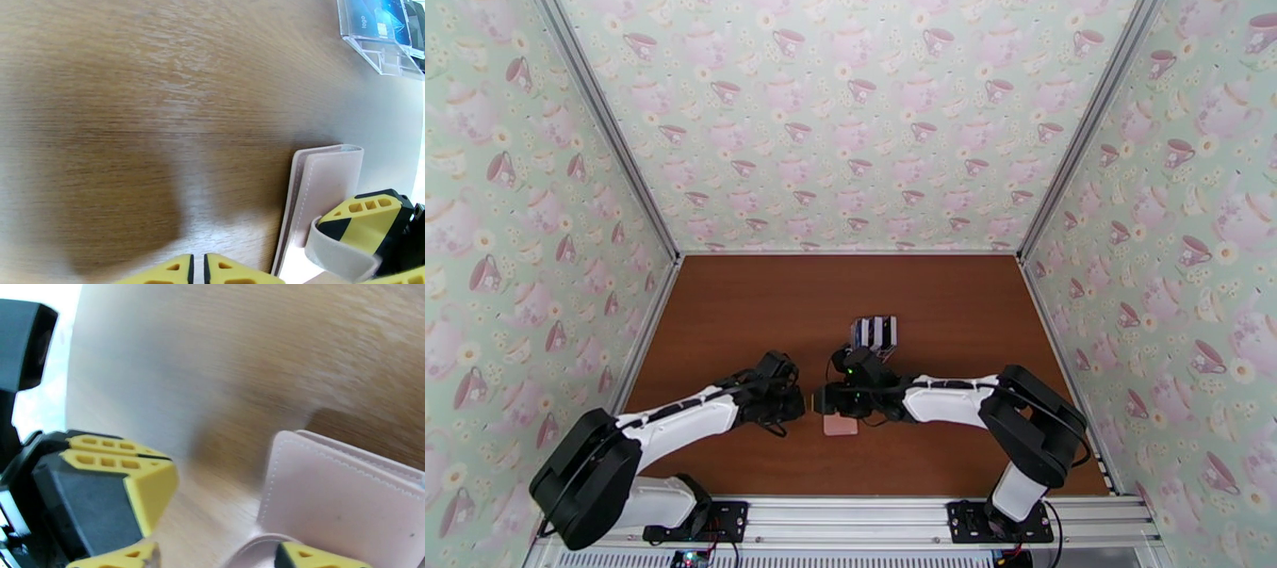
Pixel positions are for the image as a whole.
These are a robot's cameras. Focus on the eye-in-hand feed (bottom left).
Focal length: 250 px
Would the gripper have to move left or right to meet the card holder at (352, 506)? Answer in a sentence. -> In this image, the card holder at (352, 506) sits on the gripper's right.
